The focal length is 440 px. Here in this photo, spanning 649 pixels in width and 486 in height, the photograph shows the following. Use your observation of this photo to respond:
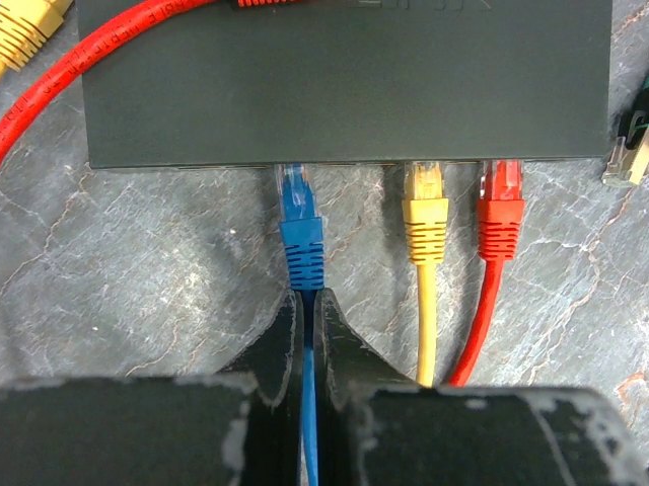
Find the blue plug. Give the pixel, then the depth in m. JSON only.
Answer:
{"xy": [299, 218], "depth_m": 0.134}

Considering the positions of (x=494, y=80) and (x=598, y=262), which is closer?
(x=494, y=80)

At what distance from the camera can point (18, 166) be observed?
0.141 meters

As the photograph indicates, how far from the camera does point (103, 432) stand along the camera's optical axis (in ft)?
0.102

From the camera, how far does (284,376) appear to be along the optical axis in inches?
3.07

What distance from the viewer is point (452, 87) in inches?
5.21

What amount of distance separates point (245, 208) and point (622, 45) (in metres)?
0.153

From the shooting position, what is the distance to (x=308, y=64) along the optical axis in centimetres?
12.5

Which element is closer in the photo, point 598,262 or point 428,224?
point 428,224

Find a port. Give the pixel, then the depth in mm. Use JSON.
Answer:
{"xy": [291, 166], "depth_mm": 132}

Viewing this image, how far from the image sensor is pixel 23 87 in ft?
0.454

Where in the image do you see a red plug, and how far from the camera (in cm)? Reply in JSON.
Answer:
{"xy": [500, 208], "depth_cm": 14.9}

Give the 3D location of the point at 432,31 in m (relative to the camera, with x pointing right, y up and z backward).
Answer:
(0.032, 0.062, -0.130)

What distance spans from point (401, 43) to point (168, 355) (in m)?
0.128

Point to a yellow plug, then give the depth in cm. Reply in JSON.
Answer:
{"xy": [425, 208], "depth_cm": 14.2}

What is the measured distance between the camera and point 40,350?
0.148 m

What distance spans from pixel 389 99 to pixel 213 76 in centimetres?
5.1

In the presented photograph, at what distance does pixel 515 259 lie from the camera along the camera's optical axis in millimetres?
169

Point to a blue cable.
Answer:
[307, 405]

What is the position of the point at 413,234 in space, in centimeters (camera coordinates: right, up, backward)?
(2.9, 0.3, -14.5)

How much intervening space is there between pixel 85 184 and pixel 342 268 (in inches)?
3.62

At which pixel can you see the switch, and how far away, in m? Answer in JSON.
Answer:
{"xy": [347, 81], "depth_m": 0.127}

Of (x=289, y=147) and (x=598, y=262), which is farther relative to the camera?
(x=598, y=262)
